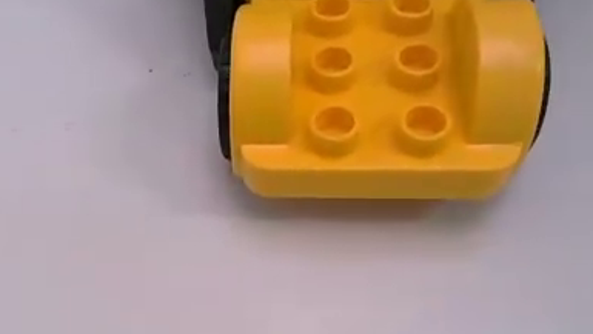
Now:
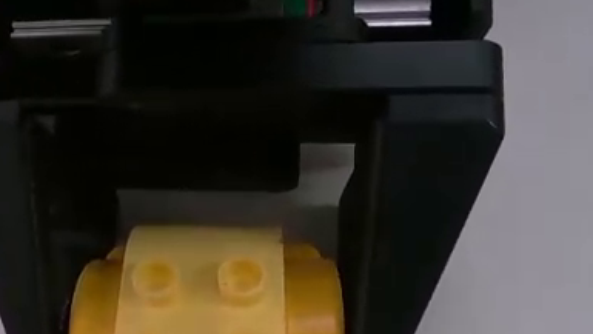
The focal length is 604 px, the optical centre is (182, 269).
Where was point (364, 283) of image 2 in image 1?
moved
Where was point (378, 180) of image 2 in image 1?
moved
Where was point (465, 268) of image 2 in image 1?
out of view
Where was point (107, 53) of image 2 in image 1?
out of view
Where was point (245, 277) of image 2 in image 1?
out of view
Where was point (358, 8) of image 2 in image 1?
out of view
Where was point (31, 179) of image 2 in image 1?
out of view
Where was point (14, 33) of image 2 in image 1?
out of view
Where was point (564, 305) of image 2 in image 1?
out of view
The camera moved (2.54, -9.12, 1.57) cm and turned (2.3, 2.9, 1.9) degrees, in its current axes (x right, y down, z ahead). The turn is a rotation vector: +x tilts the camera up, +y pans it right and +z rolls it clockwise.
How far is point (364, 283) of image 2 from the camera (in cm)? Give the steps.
In image 1: it moved, so can't triangulate
Estimated depth ≈ 10.4 cm
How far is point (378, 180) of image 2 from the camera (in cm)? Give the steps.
In image 1: it moved, so can't triangulate
Estimated depth ≈ 9.8 cm
